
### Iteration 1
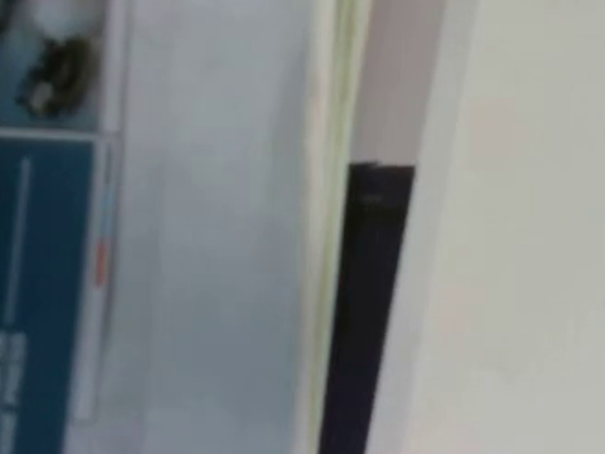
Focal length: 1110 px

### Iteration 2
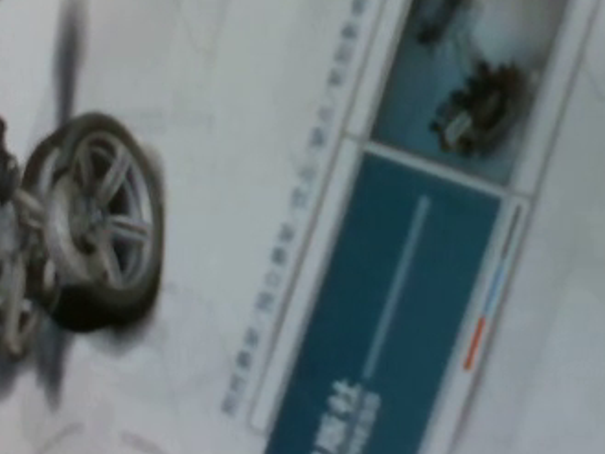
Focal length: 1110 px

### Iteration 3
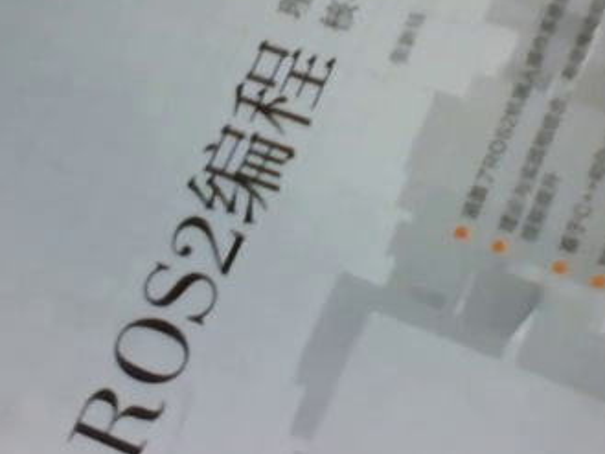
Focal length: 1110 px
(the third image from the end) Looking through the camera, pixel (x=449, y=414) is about 29.9 cm away.
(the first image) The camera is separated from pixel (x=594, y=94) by 30.7 cm.
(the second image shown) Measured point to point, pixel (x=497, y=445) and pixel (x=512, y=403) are 0.5 cm apart.
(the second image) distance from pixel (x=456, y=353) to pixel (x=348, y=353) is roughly 1.6 cm
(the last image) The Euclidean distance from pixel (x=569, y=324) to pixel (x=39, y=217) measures 12.0 cm.
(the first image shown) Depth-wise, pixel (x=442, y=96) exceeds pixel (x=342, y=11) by 7.5 cm.
